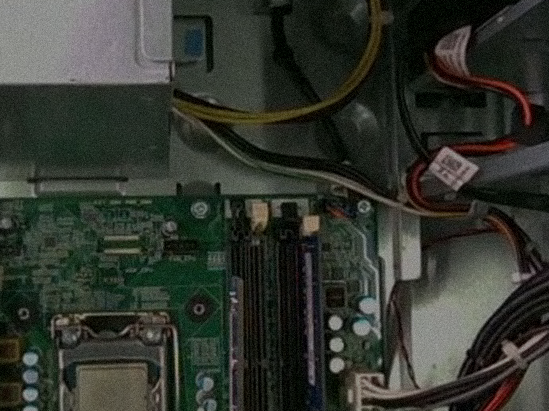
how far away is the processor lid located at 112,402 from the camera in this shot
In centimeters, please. Somewhere near 25.4cm.
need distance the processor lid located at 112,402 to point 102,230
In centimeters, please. approx 7.3cm
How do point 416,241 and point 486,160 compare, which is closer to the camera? Looks like point 486,160.
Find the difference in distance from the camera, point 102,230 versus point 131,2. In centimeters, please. Point 102,230 is farther by 13.2cm.
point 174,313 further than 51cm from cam No
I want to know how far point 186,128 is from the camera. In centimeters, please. Looks like 28.4cm.
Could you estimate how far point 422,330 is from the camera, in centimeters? Depth: 30.0cm.
